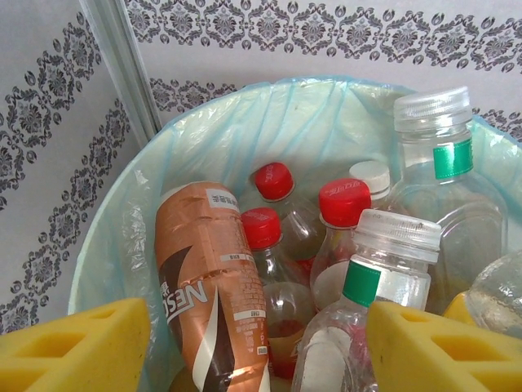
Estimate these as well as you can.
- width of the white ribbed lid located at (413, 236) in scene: 1.7 cm
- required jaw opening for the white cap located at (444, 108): 2.0 cm
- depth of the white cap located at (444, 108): 17.6 cm
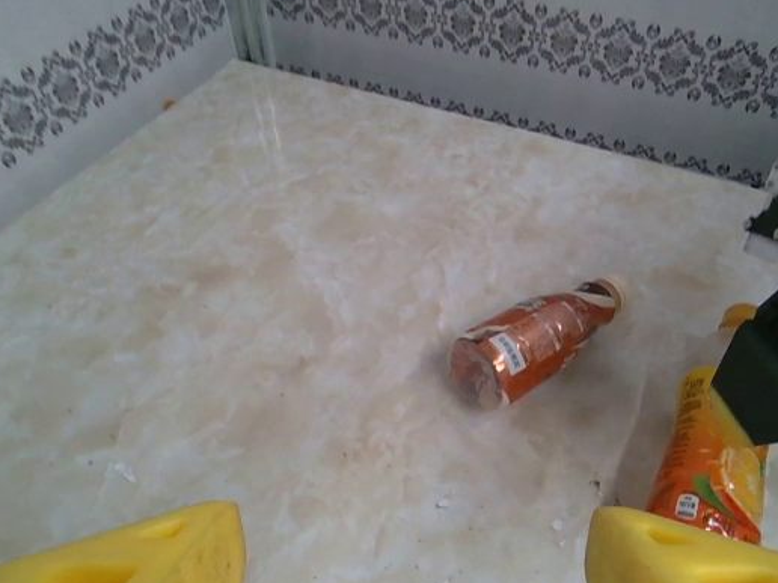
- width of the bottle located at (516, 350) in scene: 5.3 cm
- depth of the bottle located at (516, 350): 38.7 cm
